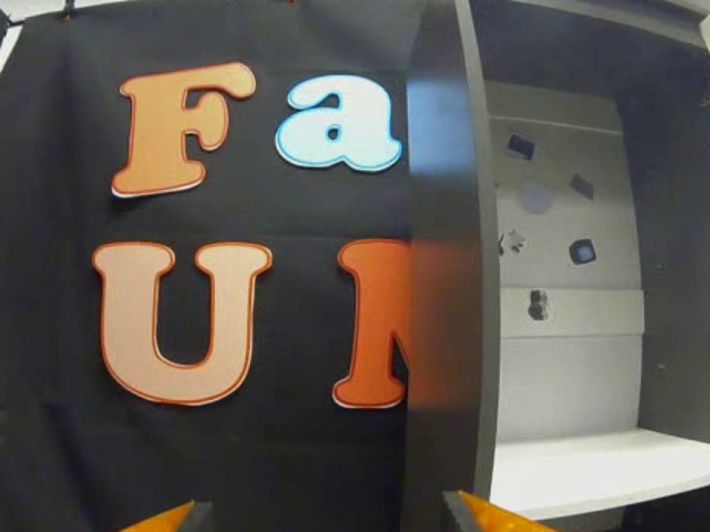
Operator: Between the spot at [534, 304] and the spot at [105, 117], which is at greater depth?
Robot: The spot at [105, 117]
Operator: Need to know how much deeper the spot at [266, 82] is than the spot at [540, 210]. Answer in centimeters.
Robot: Around 17.7 centimetres
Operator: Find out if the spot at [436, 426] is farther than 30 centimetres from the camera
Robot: Yes
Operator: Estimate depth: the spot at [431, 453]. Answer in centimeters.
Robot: Around 50.9 centimetres
